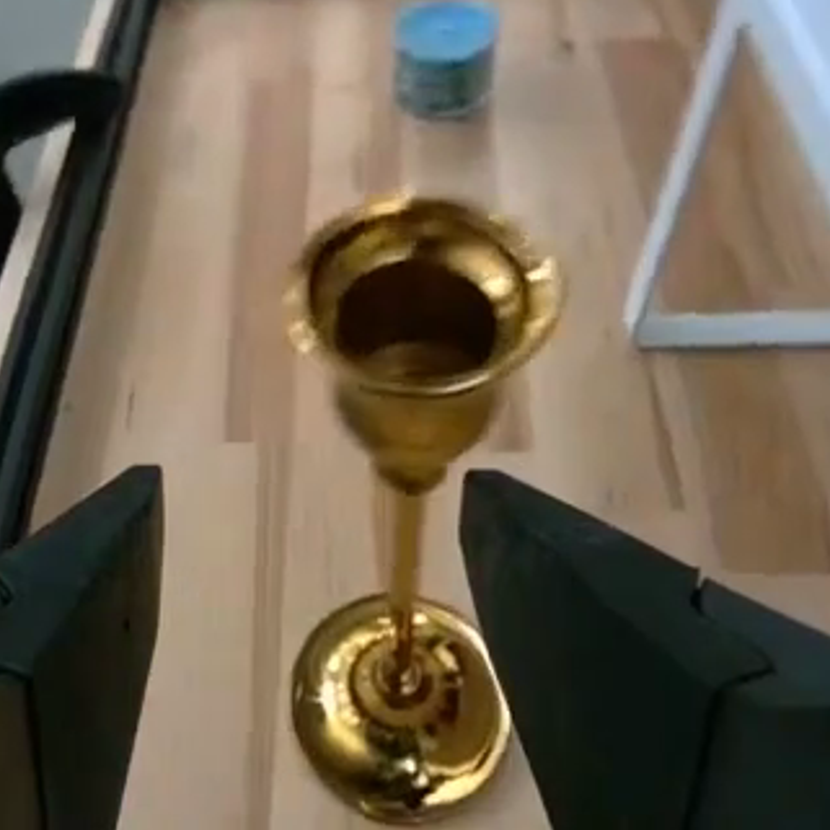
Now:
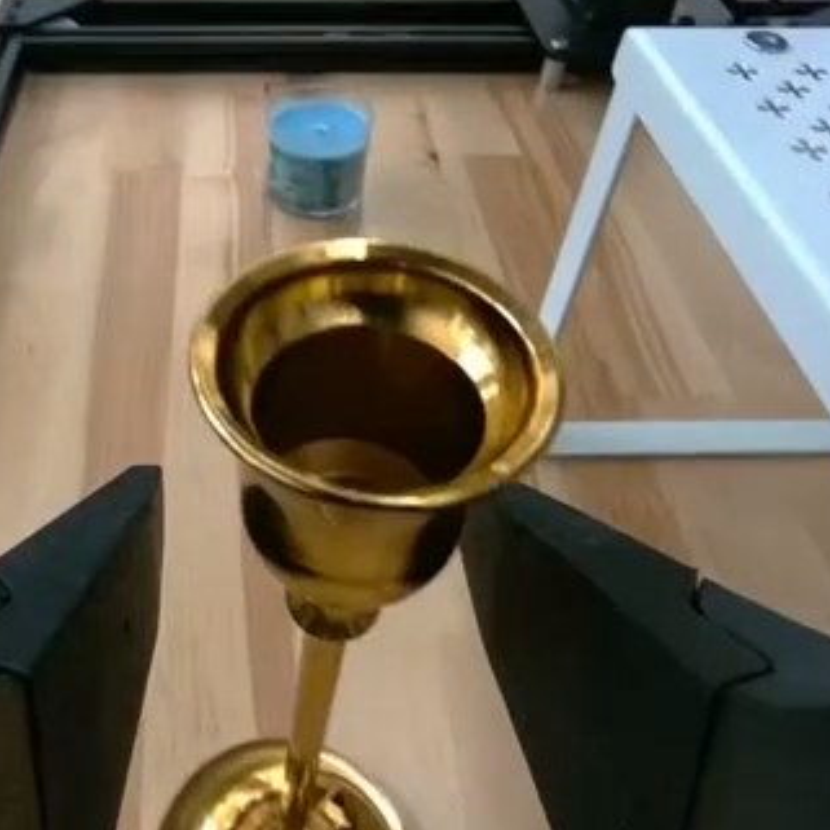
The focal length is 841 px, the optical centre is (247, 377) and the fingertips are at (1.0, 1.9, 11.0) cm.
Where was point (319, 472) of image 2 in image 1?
[386, 371]
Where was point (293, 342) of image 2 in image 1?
[361, 276]
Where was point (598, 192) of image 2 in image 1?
[709, 90]
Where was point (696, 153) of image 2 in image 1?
[788, 61]
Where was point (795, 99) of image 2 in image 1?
out of view
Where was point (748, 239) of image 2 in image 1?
[824, 148]
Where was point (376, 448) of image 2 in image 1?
[436, 347]
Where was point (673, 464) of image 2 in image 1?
[799, 354]
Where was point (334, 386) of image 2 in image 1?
[395, 307]
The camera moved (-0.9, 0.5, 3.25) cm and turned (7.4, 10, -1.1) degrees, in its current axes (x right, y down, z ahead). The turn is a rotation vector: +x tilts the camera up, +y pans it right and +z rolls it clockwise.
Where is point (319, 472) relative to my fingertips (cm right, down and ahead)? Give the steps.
Same point in image 1: (386, 371)
Lens distortion: small
With the camera's turn undone = (386, 371) rotated by (-7.4, -10, 1.1) degrees = (237, 481)
Parallax in x = 237 - 319 = -82 px
Pixels from centre = 237 - 247 = -10 px
Depth = (focal length * move right - pixels from centre * move ahead) / parallax = (841 * (-0.9) - (-10) * 3.25) / (-82) = (-756.9 - (-32.5)) / (-82) = -724.4 / (-82) = 8.8 cm
Right of the camera = (x - centre x) * depth / focal length = (319 - 247) * 8.8 / 841 = 0.8 cm
Down from the camera = (y - centre y) * depth / focal length = (472 - 377) * 8.8 / 841 = 1.0 cm
From the fingertips = (right, down, depth) - fingertips = (0.8, 1.0, 8.8) - (1.0, 1.9, 11.0) = (-0.2, -0.9, -2.2) cm
Between the fingers? maybe
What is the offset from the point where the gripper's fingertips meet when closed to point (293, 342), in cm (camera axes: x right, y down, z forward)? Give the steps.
Same point in image 1: (361, 276)
Lens distortion: small
With the camera's turn undone = (361, 276) rotated by (-7.4, -10, 1.1) degrees = (214, 387)
Parallax in x = 214 - 293 = -79 px
Pixels from centre = 214 - 247 = -33 px
Depth = (focal length * move right - pixels from centre * move ahead) / parallax = (841 * (-0.9) - (-33) * 3.25) / (-79) = (-756.9 - (-107.25)) / (-79) = -649.65 / (-79) = 8.2 cm
Right of the camera = (x - centre x) * depth / focal length = (293 - 247) * 8.2 / 841 = 0.4 cm
Down from the camera = (y - centre y) * depth / focal length = (342 - 377) * 8.2 / 841 = -0.3 cm
From the fingertips = (right, down, depth) - fingertips = (0.4, -0.3, 8.2) - (1.0, 1.9, 11.0) = (-0.6, -2.2, -2.8) cm
Between the fingers? no
